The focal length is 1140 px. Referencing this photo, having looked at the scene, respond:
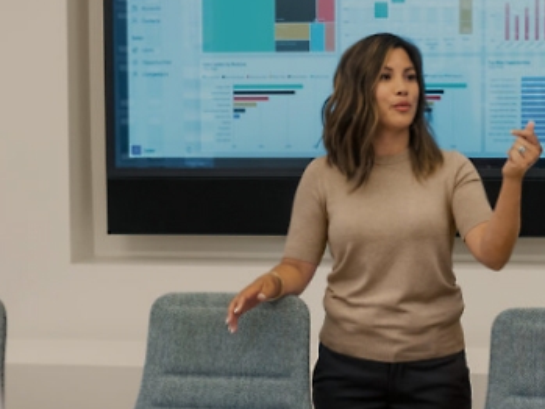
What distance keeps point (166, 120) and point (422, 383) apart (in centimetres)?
218

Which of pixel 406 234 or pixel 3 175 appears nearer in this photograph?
pixel 406 234

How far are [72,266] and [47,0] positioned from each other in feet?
3.55

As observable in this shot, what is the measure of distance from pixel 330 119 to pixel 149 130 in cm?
180

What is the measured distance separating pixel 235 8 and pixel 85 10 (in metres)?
0.68

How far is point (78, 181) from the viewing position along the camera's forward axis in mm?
4846

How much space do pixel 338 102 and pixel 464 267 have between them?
1.60 meters

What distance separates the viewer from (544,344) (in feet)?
9.44

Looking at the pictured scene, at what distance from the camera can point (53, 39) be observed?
4706mm

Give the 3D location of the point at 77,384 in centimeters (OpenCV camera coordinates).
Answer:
(-73, 68, 443)

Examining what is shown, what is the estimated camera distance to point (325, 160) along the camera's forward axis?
3.06 meters

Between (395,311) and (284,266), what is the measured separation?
36 cm

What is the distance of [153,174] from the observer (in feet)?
15.5

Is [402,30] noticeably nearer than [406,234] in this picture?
No

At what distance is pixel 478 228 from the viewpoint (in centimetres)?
285

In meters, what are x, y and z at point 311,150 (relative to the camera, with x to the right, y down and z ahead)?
(0.16, -0.22, 4.61)

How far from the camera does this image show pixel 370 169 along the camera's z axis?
2974 mm

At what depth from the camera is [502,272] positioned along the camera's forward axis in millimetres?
4403

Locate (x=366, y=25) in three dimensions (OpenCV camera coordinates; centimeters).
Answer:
(37, -71, 450)

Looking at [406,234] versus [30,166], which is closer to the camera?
[406,234]

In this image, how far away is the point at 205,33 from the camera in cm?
465
